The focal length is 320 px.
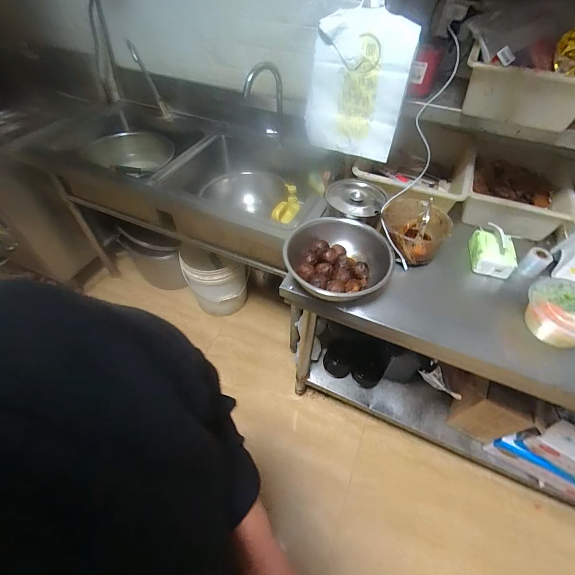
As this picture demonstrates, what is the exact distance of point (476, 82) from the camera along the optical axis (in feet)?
2.41

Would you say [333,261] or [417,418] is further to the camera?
[417,418]

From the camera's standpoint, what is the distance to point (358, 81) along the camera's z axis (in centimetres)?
78.2

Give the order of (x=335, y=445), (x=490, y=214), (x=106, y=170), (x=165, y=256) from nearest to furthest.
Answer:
(x=490, y=214) < (x=106, y=170) < (x=335, y=445) < (x=165, y=256)

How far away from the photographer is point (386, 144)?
33.15 inches

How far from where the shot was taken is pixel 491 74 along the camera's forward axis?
710mm

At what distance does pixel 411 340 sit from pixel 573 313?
337 millimetres

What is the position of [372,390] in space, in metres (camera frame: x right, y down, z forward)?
(0.346, 0.423, 1.301)

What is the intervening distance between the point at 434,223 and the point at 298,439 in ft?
3.27

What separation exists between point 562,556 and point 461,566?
0.36m

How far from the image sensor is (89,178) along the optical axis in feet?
3.99

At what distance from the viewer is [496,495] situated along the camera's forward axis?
1200 mm

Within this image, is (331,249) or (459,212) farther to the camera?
(459,212)

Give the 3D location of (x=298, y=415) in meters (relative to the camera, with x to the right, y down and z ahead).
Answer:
(0.049, 0.563, 1.394)

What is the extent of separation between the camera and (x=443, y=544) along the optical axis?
1.12 metres

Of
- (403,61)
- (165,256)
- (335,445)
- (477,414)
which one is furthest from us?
(165,256)

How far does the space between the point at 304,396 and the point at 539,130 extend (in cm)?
121.5

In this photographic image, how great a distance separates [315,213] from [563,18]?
73.9cm

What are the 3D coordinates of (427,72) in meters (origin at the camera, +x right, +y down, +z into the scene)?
(0.373, -0.573, 0.848)

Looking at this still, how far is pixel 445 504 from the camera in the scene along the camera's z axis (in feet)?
3.92

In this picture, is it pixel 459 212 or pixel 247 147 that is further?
pixel 247 147

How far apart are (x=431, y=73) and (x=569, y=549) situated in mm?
1625

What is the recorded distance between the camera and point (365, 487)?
4.059ft
